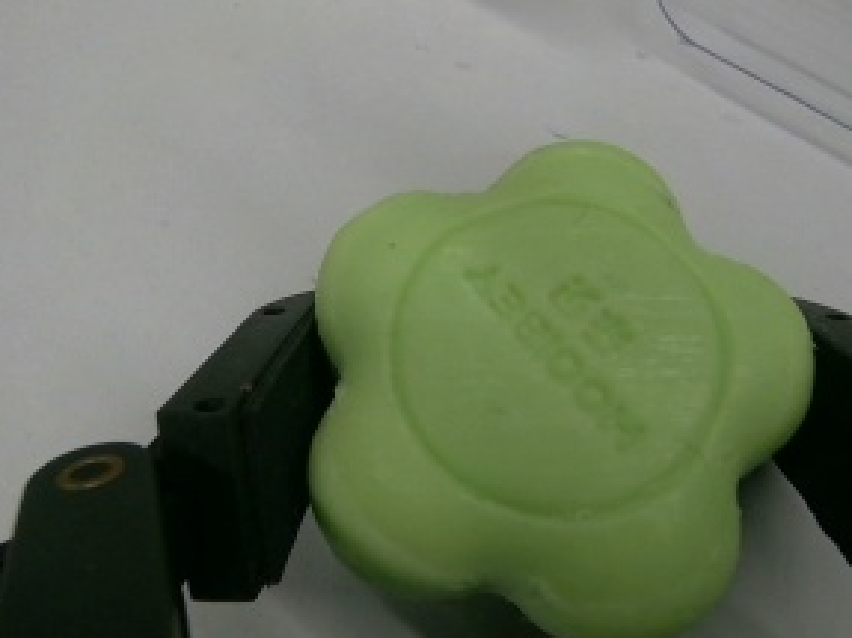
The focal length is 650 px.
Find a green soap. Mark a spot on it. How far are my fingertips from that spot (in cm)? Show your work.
Where the fingertips would meet: at (539, 348), depth ≈ 11.2 cm
Green soap: at (574, 360), depth ≈ 6.3 cm
Ahead = object depth − fingertip depth = 6.3 − 11.2 = -4.9 cm
Right of the fingertips ≈ 0.0 cm
Down from the fingertips ≈ -0.2 cm
Total distance = √(ahead² + right² + down²) = √((-4.9)² + 0.0² + (-0.2)²) = 4.9 cm
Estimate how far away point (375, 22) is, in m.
0.138
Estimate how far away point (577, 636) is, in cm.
6.9
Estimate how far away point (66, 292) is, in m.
0.113
